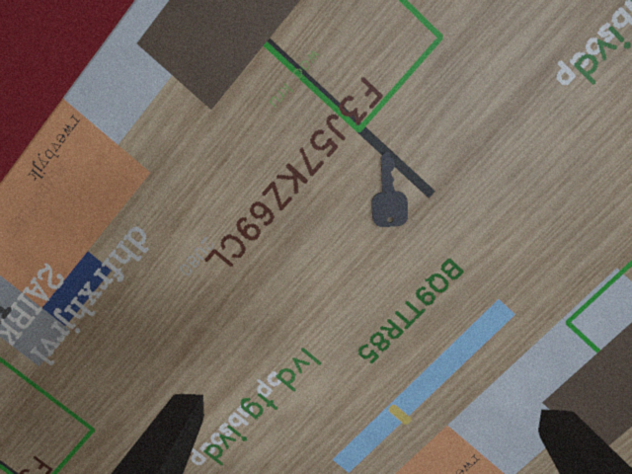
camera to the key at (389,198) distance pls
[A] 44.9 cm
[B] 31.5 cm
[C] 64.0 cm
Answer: B
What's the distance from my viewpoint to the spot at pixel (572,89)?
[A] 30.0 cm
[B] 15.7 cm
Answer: A
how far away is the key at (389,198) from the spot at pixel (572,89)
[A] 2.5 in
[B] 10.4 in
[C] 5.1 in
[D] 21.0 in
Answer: C
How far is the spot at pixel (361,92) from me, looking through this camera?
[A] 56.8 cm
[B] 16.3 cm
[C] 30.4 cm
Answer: C
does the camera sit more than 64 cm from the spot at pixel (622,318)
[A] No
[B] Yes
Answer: A
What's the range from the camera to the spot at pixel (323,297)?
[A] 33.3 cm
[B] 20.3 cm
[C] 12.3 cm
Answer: A
